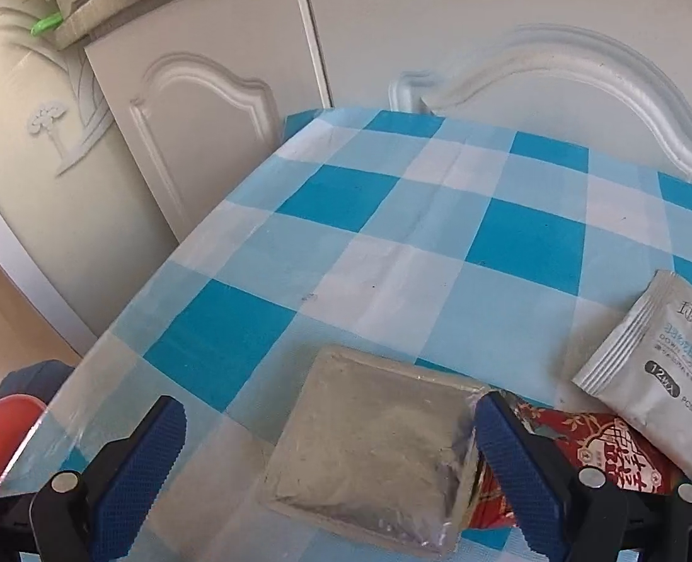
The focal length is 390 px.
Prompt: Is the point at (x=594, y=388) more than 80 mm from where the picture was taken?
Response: Yes

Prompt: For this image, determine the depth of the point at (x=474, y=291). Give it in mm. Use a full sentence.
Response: Seen from the camera, the point at (x=474, y=291) lies at a depth of 164 mm.

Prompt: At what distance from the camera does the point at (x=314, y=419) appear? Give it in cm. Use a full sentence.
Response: The point at (x=314, y=419) sits 12.7 cm from the camera.

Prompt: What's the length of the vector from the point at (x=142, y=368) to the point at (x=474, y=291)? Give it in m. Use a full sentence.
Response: The 3D distance between the point at (x=142, y=368) and the point at (x=474, y=291) comes to 0.157 m.

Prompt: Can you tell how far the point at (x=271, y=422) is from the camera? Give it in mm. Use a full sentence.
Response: In this image, the depth of the point at (x=271, y=422) is roughly 137 mm.

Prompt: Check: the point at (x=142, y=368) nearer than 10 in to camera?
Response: Yes

